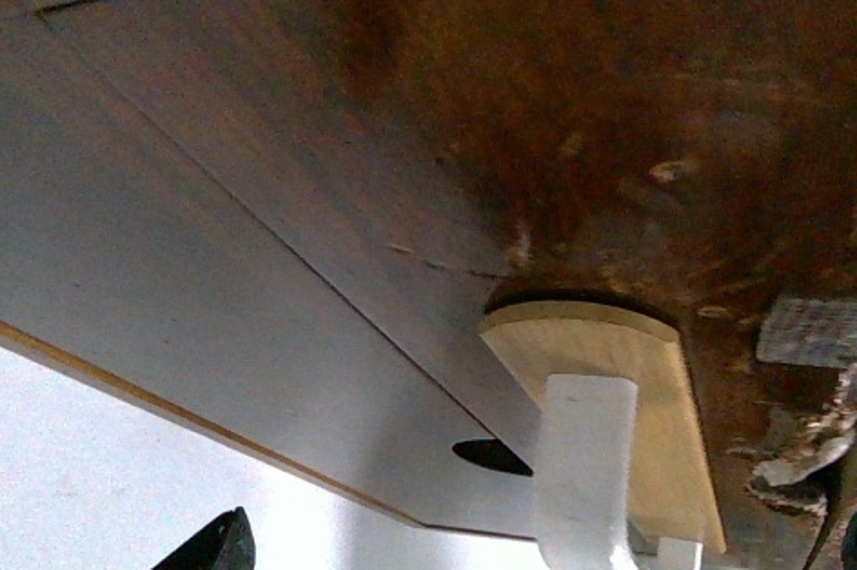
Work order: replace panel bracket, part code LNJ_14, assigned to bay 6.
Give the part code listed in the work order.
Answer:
LNJ_14
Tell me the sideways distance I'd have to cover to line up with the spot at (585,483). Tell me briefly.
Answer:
0.008 m right, more or less.
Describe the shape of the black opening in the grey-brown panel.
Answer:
It looks like a narrow oval.
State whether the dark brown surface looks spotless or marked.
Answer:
It looks marked, with pale spots and scuffs.
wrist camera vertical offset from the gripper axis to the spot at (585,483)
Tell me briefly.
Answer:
0.002 m up.
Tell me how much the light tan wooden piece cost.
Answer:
Can't tell from the photo.
